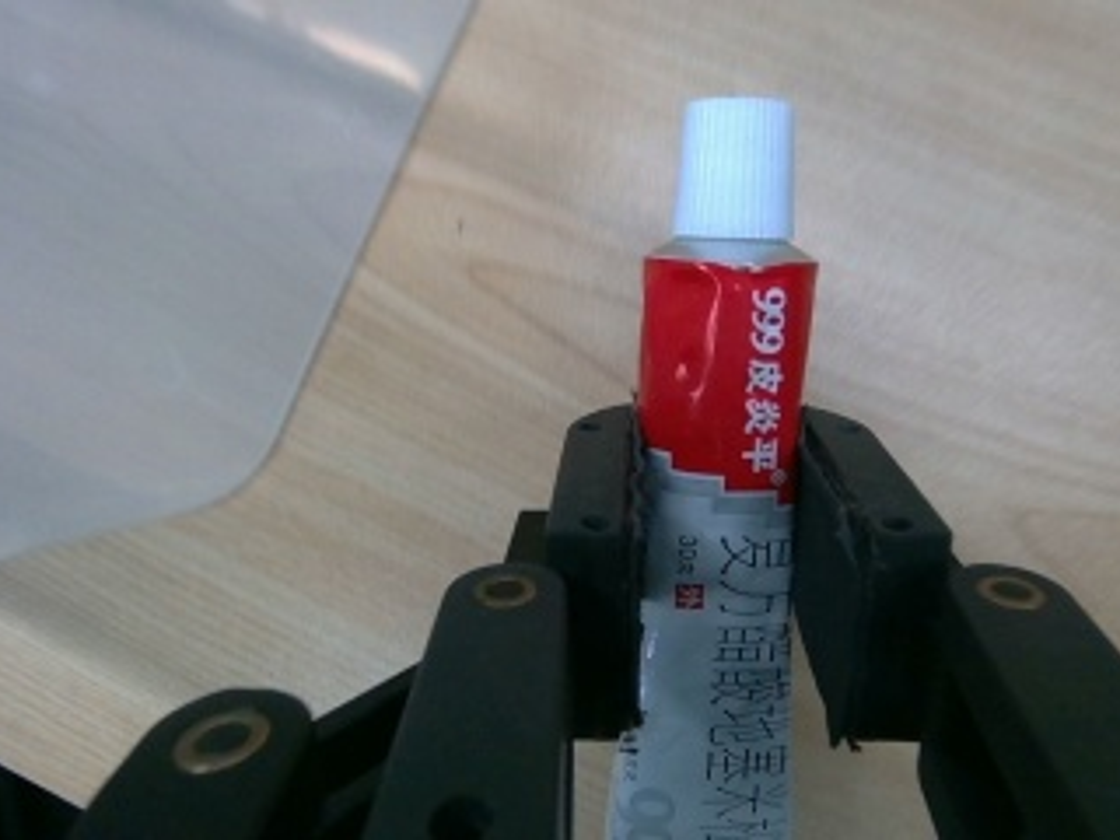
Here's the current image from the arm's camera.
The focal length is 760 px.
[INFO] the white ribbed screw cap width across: 14mm
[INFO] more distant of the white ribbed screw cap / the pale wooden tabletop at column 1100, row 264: The pale wooden tabletop
